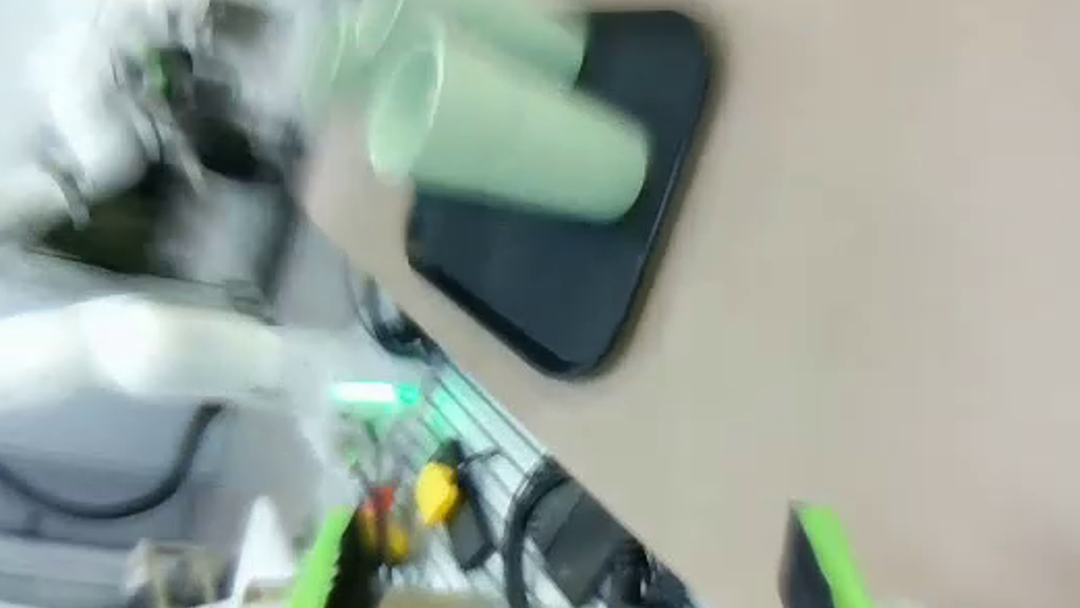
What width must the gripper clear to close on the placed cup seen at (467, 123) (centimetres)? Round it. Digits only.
8

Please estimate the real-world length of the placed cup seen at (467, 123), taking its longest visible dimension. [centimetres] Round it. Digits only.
18

